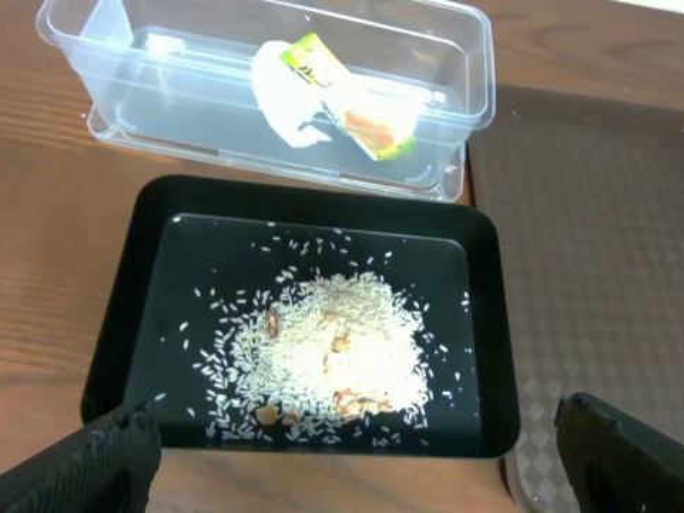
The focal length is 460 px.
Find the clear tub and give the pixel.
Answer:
(465, 57)

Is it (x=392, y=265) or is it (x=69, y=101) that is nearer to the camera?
(x=392, y=265)

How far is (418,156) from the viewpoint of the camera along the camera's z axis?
372mm

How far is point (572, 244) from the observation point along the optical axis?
411 mm

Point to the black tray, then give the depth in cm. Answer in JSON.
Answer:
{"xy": [124, 285], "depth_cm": 30.9}

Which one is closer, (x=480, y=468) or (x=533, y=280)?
(x=480, y=468)

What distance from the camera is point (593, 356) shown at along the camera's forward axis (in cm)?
36.5

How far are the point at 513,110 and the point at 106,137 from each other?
0.387m

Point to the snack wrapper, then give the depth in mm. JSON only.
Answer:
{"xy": [337, 107], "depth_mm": 326}

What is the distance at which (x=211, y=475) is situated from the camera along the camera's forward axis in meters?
0.296

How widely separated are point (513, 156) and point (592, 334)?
18.2 cm

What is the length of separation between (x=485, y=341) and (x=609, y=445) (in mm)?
288

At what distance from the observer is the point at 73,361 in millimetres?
315

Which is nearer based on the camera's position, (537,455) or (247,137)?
(537,455)

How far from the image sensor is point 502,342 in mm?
332

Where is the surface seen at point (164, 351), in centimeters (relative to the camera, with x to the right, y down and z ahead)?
(-12.3, 6.6, 32.4)

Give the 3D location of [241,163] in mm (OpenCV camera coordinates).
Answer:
(-85, -80, 397)

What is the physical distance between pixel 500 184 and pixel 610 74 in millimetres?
235

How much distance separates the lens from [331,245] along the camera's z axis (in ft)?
1.237

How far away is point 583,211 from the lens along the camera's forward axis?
0.428 metres
